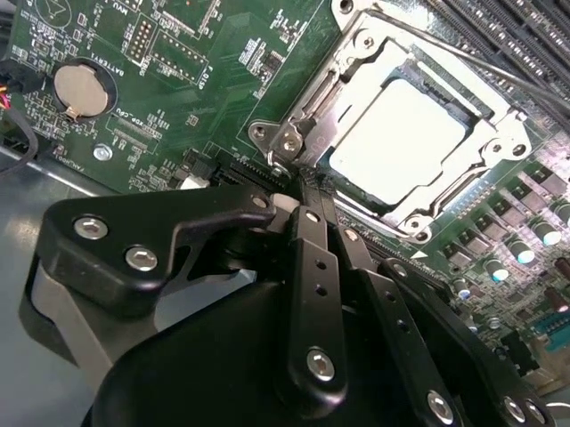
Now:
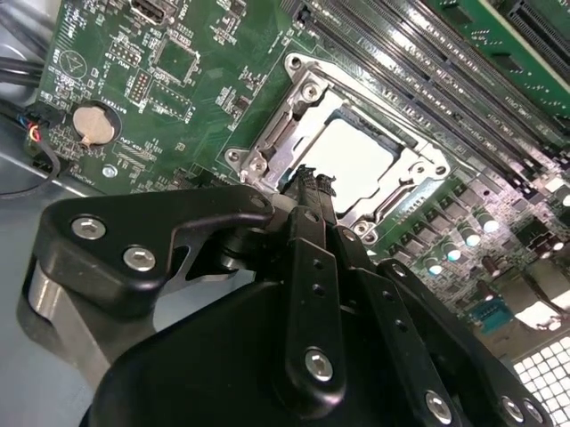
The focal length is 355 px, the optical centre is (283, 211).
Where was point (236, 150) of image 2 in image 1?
[263, 124]
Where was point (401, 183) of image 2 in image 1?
[469, 166]
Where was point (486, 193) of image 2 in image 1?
out of view
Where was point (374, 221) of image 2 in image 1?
[431, 214]
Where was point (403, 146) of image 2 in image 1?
[478, 117]
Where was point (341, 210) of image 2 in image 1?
[392, 201]
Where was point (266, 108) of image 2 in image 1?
[305, 67]
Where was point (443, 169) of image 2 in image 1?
[522, 148]
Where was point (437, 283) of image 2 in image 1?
[497, 290]
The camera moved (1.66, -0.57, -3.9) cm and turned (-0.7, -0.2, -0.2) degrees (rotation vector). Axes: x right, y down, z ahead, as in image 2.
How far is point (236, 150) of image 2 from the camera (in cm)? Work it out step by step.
Same point in image 1: (263, 124)
Lens distortion: small
With the camera's turn undone = (263, 124) rotated by (0.7, 0.2, 0.2) degrees = (264, 119)
Shift in y = 119 - 150 = -31 px
Pixels from centre = 119 - 211 = -92 px
Depth = (focal length · move down - pixels from centre · move ahead) / shift = (355 · (-0.57) - (-92) · (-3.9)) / (-31) = (-202.35 - 358.8) / (-31) = -561.15 / (-31) = 18.1 cm
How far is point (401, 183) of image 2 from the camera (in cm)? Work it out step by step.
Same point in image 1: (469, 166)
Lens distortion: small
With the camera's turn undone = (469, 166) rotated by (0.7, 0.2, 0.2) degrees = (471, 162)
Shift in x = 471 - 401 = 70 px
Pixels from centre = 471 - 283 = 188 px
Depth = (focal length · move right - pixels from centre · move ahead) / shift = (355 · 1.66 - 188 · (-3.9)) / 70 = (589.3 - (-733.2)) / 70 = 1322.5 / 70 = 18.9 cm
